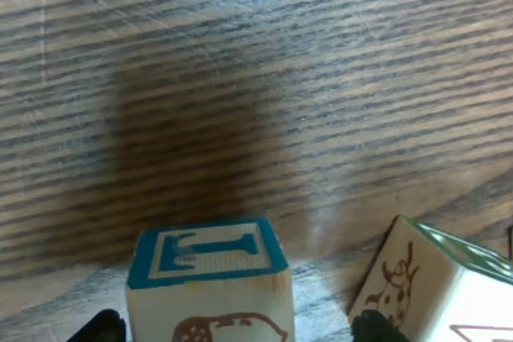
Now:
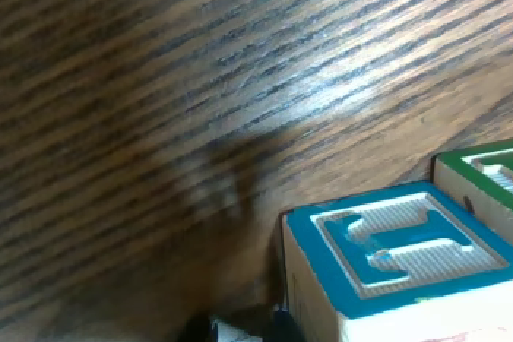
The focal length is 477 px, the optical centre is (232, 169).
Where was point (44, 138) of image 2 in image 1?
[129, 137]
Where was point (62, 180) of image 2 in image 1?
[130, 170]
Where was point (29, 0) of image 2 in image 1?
[150, 47]
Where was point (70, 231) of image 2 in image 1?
[123, 210]
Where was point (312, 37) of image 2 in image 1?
[326, 115]
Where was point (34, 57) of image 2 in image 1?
[141, 82]
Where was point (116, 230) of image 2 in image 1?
[155, 218]
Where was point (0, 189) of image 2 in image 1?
[87, 165]
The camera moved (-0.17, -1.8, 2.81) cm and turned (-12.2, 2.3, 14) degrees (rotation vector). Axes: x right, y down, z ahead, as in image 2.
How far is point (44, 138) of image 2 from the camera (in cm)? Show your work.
In image 1: (129, 137)
Lens distortion: small
With the camera's turn undone = (129, 137) rotated by (12.2, -2.3, -14) degrees = (88, 62)
Disparity in y = 62 − 138 = -76 px
Pixels from centre = 62 − 169 = -107 px
Depth = (focal length × move down − pixels from centre × move ahead) ÷ disparity = (477 × (-1.8) − (-107) × 2.81) ÷ (-76) = (-858.6 − (-300.67)) ÷ (-76) = -557.93 ÷ (-76) = 7.3 cm
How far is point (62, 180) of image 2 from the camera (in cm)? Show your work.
In image 1: (130, 170)
Lens distortion: small
With the camera's turn undone = (130, 170) rotated by (12.2, -2.3, -14) degrees = (99, 96)
Disparity in y = 96 − 180 = -84 px
Pixels from centre = 96 − 169 = -73 px
Depth = (focal length × move down − pixels from centre × move ahead) ÷ disparity = (477 × (-1.8) − (-73) × 2.81) ÷ (-84) = (-858.6 − (-205.13)) ÷ (-84) = -653.47 ÷ (-84) = 7.8 cm
